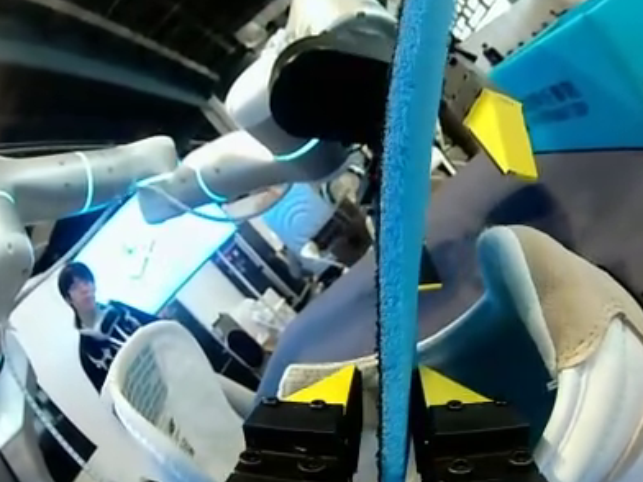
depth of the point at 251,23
5.47 metres
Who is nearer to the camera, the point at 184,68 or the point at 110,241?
the point at 110,241
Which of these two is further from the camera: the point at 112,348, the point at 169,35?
the point at 169,35
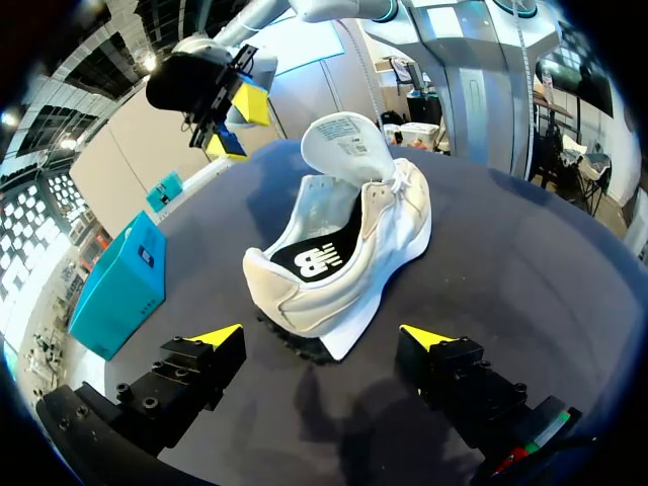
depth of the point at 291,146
0.78 metres
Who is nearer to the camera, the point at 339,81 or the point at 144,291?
the point at 144,291
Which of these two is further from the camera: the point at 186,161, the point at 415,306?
the point at 186,161
